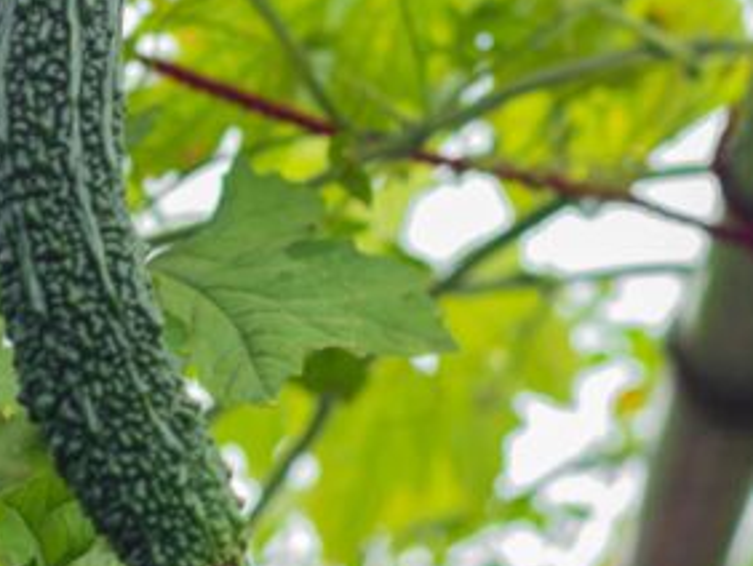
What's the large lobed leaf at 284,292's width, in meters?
0.078
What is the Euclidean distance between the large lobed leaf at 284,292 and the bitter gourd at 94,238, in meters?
0.114
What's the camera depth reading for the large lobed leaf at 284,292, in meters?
0.677
